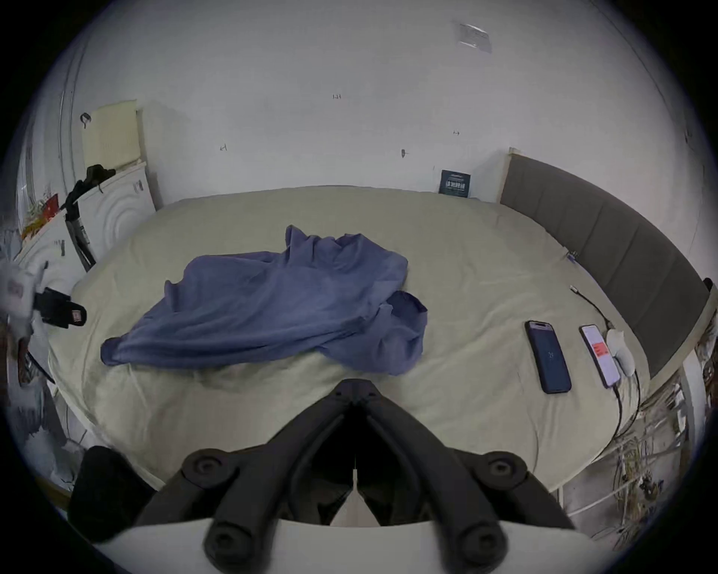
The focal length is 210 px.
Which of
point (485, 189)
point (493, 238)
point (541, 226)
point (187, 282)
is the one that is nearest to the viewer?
point (187, 282)

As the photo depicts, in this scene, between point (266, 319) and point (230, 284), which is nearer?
point (266, 319)

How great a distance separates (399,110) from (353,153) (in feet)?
1.07

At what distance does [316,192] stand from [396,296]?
0.76 meters

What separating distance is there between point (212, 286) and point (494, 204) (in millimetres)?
1199

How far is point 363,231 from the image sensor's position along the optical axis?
1.811 ft

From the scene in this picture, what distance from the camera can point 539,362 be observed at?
257 mm

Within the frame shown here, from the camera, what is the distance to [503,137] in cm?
79.6

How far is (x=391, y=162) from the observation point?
961 millimetres

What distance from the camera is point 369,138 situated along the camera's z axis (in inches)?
34.67

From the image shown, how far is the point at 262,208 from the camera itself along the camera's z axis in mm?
717

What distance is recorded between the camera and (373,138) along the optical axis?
2.896 ft

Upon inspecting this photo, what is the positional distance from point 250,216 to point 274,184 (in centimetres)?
49.5

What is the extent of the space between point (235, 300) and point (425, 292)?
13.13 inches

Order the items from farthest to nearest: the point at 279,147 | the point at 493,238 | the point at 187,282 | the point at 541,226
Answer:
the point at 279,147 > the point at 541,226 > the point at 493,238 > the point at 187,282

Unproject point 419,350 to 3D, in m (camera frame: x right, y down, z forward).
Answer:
(0.080, 0.084, 0.269)

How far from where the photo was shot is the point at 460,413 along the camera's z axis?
8.54 inches

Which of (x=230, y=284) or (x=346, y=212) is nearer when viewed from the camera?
(x=230, y=284)

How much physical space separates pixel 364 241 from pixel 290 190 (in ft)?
2.39

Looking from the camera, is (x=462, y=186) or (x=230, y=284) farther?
(x=462, y=186)

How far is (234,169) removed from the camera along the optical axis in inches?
37.26

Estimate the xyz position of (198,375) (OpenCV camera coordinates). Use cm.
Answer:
(-22.7, 12.4, 22.8)

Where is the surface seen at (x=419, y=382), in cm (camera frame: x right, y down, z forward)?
(7.9, 12.3, 25.3)
